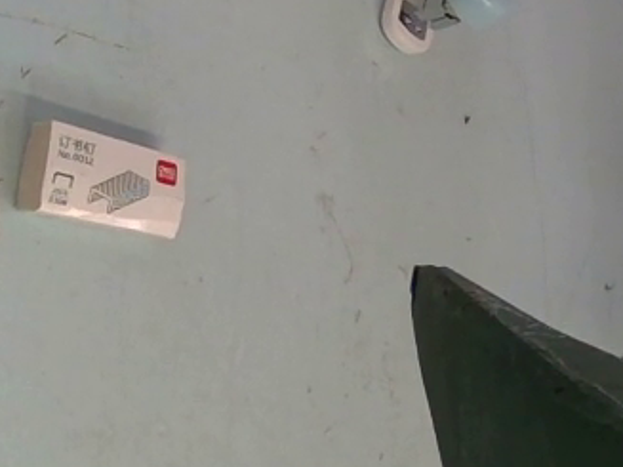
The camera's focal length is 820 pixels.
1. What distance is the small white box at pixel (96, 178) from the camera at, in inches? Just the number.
10.7
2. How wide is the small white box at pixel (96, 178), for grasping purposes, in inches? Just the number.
1.1
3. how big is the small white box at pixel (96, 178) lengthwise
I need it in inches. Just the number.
2.3
